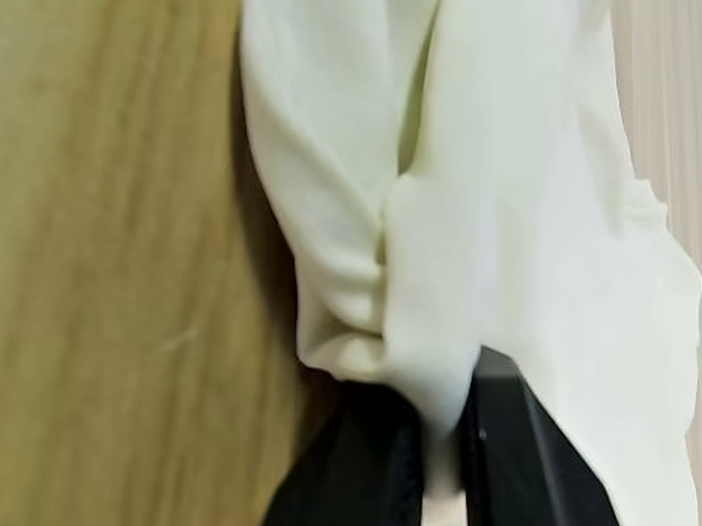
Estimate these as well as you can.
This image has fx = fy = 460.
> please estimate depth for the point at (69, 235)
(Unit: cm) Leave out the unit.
7.1
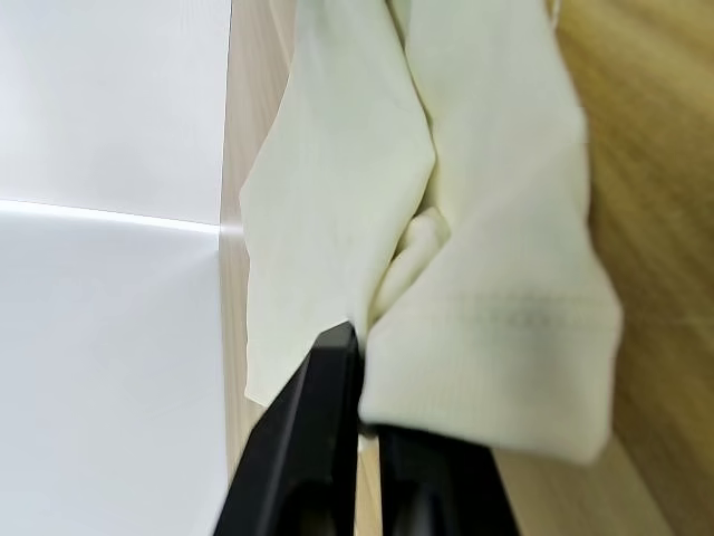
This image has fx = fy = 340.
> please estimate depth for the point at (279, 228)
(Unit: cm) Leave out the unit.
23.3
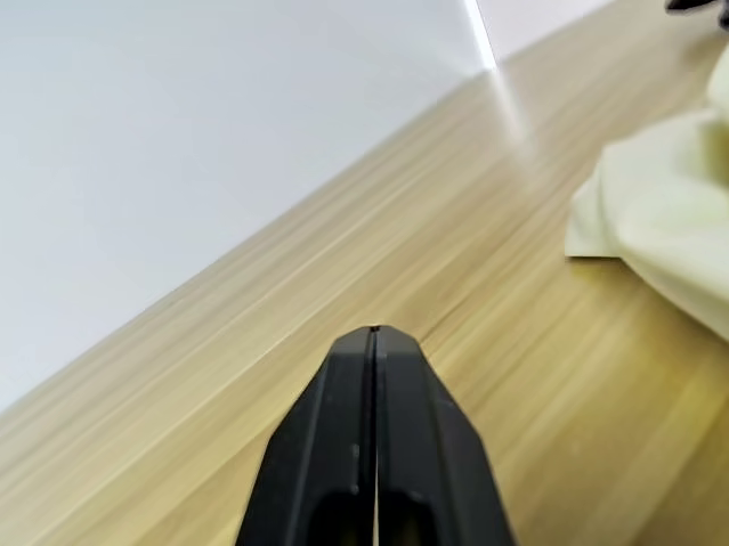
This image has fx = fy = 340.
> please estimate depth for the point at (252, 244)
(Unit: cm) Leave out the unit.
56.2
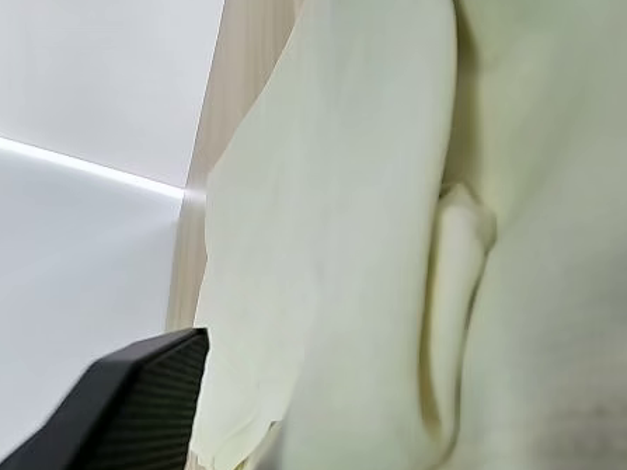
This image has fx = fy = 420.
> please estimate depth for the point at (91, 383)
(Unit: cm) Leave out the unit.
6.5
